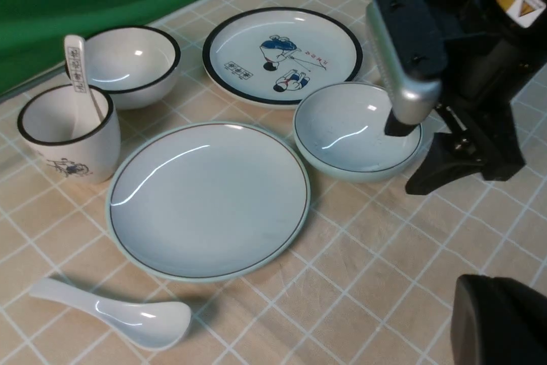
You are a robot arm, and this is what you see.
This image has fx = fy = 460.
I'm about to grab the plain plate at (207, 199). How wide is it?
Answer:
18.0 centimetres.
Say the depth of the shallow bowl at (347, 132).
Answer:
49.4 centimetres.
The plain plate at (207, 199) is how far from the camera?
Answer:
42.9 centimetres.
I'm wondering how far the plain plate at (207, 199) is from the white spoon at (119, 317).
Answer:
12.5 centimetres.
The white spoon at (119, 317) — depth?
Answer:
35.9 centimetres.
